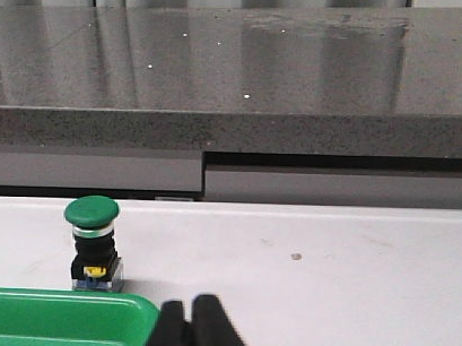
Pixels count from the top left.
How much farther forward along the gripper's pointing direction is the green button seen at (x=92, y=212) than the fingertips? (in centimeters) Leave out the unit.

25.8

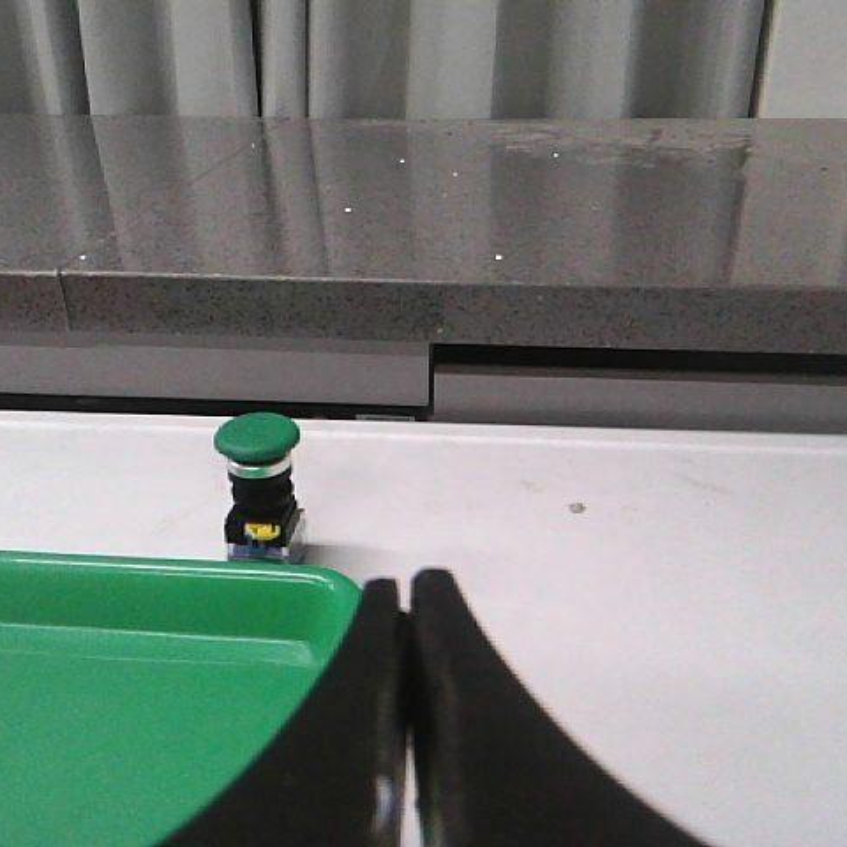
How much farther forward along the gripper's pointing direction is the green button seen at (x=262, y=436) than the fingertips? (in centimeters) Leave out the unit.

25.9

